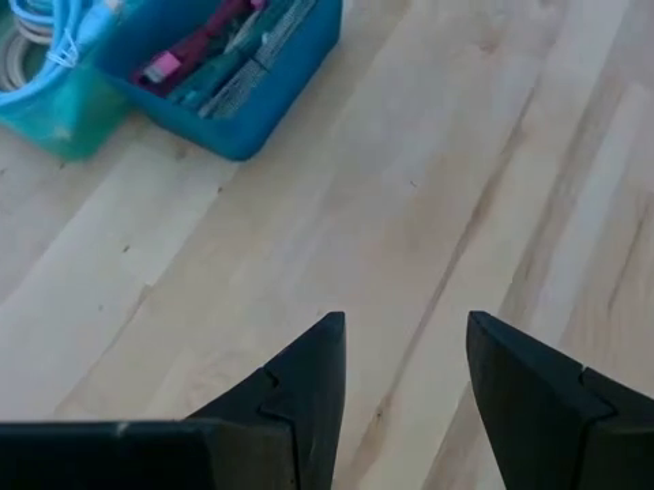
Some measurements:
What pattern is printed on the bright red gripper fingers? The fingers are black and plain
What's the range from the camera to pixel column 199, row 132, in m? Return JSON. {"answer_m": 0.347}
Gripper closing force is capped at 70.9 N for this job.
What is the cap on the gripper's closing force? 70.9 N
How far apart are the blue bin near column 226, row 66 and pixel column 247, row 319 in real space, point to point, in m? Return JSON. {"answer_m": 0.216}
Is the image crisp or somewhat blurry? Somewhat blurry
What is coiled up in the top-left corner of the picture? Cables
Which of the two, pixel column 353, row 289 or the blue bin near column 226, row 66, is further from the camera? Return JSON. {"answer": "blue bin near column 226, row 66"}
